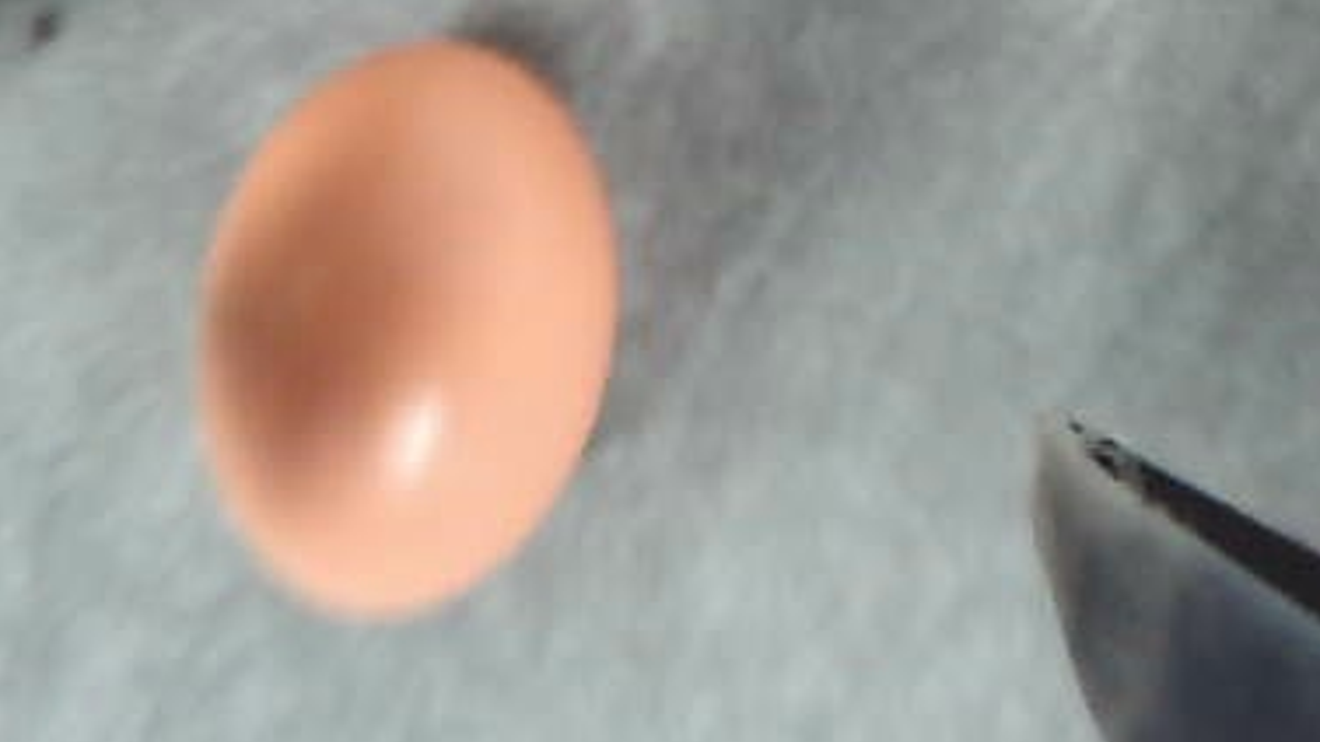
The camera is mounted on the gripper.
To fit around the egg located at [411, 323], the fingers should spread 43 millimeters.
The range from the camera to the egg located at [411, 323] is 155 millimeters.
